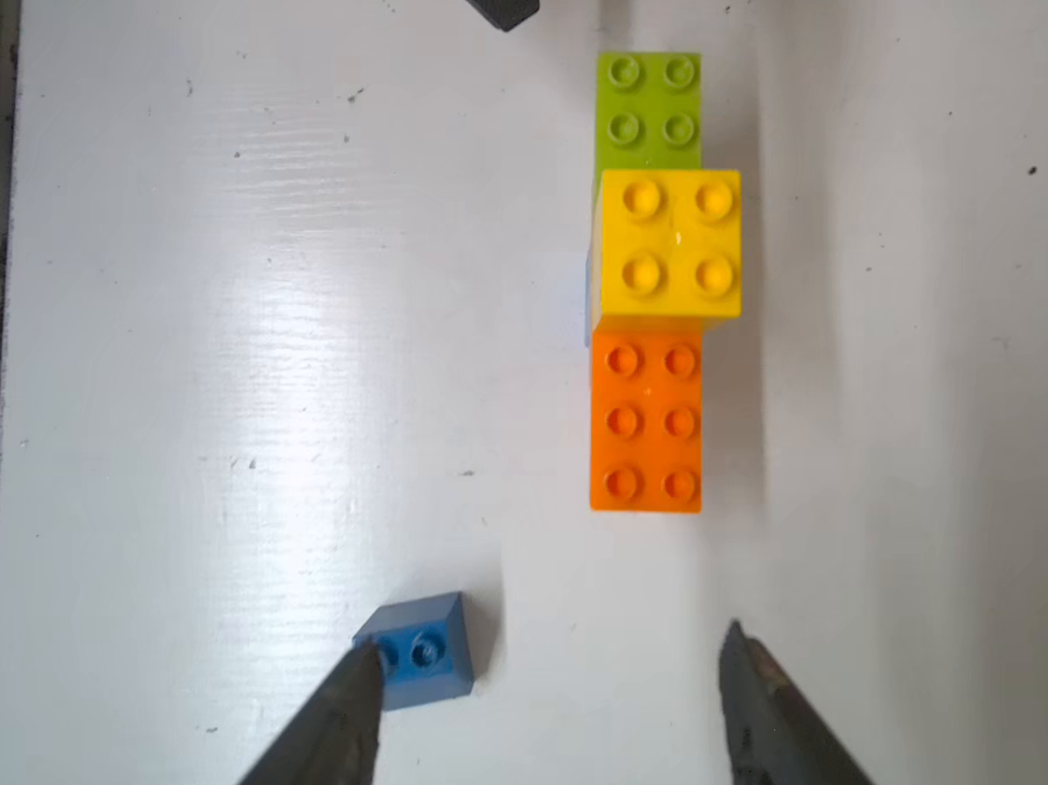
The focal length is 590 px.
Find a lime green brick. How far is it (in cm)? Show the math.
Position in the image: (648, 125)
Edge pixels: (597, 125), (701, 125)
Size in the image = 701 - 597 = 104 px
Real size ≈ 3.1 cm
Distance = focal length · real size / size in the image = 590 · 3.1 / 104 = 17.6 cm
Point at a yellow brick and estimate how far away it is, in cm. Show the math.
Position in the image: (666, 216)
Edge pixels: (594, 250), (740, 250)
Size in the image = 740 - 594 = 146 px
Real size ≈ 3.4 cm
Distance = focal length · real size / size in the image = 590 · 3.4 / 146 = 13.7 cm
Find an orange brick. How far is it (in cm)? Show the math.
Position in the image: (648, 365)
Edge pixels: (592, 421), (700, 422)
Size in the image = √((700 - 592)² + (422 - 421)²) = 108 px
Real size ≈ 3.1 cm
Distance = focal length · real size / size in the image = 590 · 3.1 / 108 = 16.9 cm
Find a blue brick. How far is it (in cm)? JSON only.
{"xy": [415, 631], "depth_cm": 19.6}
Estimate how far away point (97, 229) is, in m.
0.233
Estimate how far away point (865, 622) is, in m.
0.224
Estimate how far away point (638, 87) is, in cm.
17.9
